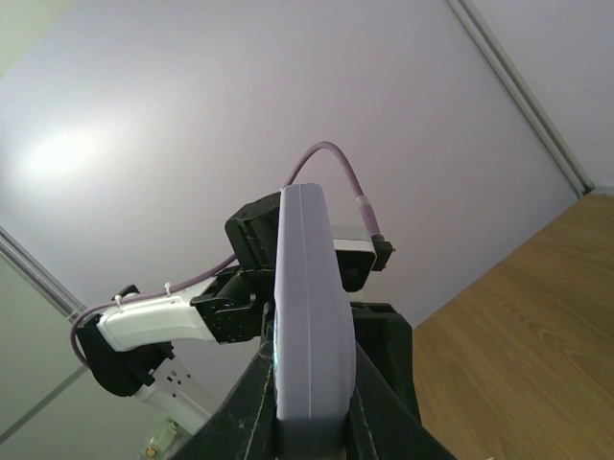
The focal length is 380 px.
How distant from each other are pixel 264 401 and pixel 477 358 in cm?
64.0

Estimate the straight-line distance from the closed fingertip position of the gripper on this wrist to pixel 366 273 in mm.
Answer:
151

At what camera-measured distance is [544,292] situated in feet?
2.04

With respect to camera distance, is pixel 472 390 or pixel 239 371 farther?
pixel 239 371

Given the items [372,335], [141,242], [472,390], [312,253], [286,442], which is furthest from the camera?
[141,242]

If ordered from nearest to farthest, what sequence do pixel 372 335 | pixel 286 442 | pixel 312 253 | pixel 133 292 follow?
pixel 286 442
pixel 312 253
pixel 372 335
pixel 133 292

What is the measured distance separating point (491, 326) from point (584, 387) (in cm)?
19.6

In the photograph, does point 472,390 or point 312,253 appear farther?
point 472,390

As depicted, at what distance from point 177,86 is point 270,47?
20.1 cm

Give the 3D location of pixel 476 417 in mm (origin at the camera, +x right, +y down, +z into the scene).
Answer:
(236, 262, 523)

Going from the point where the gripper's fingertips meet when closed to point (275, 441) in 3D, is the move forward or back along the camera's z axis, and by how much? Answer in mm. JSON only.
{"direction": "back", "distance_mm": 43}

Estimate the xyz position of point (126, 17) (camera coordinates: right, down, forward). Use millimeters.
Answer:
(-353, -414, 718)

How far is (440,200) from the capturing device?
0.81m

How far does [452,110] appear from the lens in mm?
771

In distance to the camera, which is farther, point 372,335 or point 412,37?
point 412,37

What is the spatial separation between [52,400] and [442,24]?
1.21m

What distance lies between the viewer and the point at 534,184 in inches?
31.65

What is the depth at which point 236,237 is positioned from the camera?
340mm

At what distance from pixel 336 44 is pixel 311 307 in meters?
0.77

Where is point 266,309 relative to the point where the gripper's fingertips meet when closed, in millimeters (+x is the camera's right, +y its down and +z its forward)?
(-40, 39, 252)

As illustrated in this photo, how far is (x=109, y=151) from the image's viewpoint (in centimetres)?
76.7

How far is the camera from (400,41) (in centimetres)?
74.2

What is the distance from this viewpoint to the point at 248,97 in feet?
2.47

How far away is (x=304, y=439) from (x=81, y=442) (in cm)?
112.4

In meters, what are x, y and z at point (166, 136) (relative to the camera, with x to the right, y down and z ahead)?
(-0.290, -0.194, 0.764)

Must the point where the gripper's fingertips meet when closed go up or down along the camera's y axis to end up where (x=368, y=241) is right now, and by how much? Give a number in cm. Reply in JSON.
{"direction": "up", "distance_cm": 2.6}

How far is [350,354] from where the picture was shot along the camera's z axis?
69 millimetres
